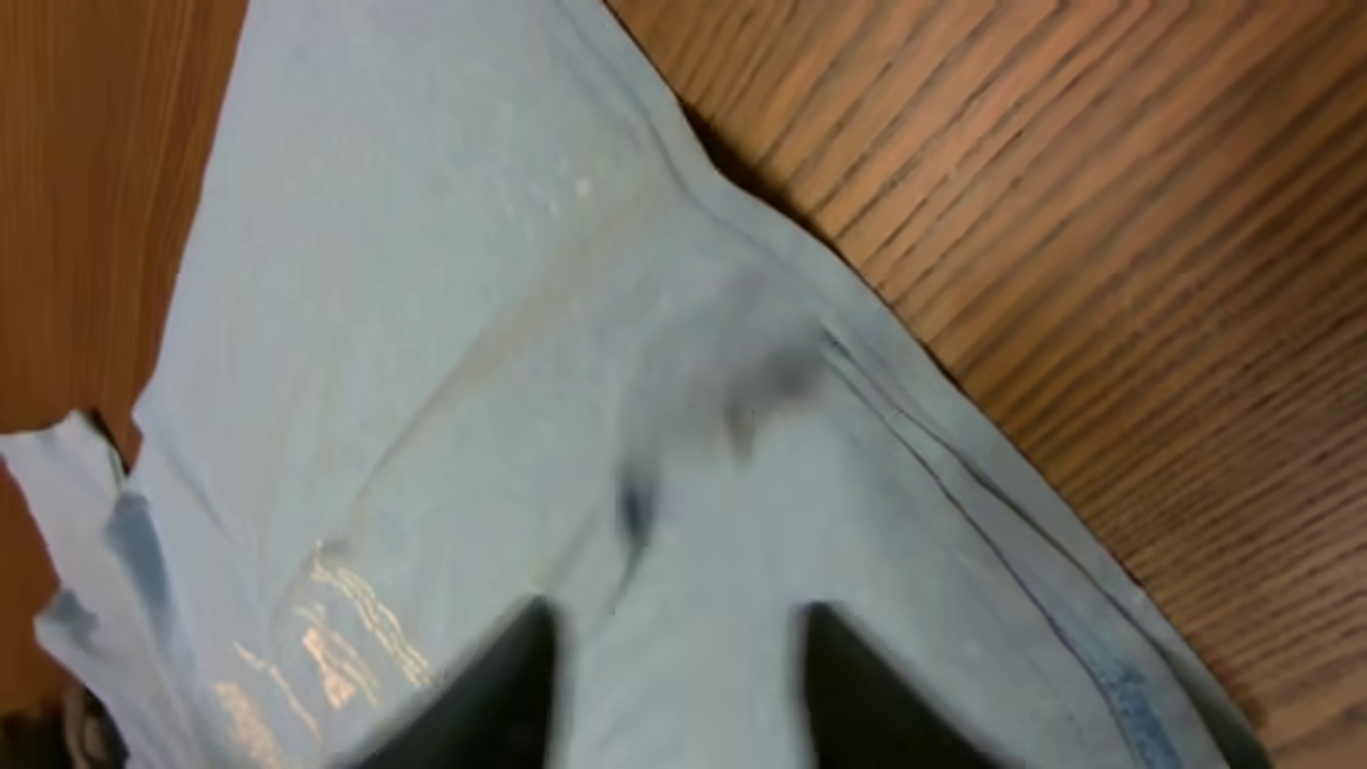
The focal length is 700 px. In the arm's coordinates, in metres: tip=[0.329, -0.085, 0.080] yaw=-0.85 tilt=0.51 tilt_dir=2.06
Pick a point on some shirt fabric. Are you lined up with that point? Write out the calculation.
Shirt fabric: pixel (428, 321)
Where the gripper would land: (856, 424)
Offset right in the picture ≈ -0.149 m
Offset up in the picture ≈ 0.007 m
Picture right, in the arm's axes = (cos(yaw), sin(yaw)) = (cos(-0.85), sin(-0.85)) = (0.660, -0.751)
Picture up, in the arm's axes = (-sin(yaw), cos(yaw)) = (0.751, 0.660)
Move = offset right × picture right + offset up × picture up = -0.149 × (0.660, -0.751) + 0.007 × (0.751, 0.660) = (-0.093, 0.117) m
Goal = tip + move = (0.329, -0.085) + (-0.093, 0.117) = (0.236, 0.032) m
Distance to move = √((-0.093)² + 0.117²) = 0.149 m
Lined up (within 0.02 m)? 0.149 ≥ 0.02, so no
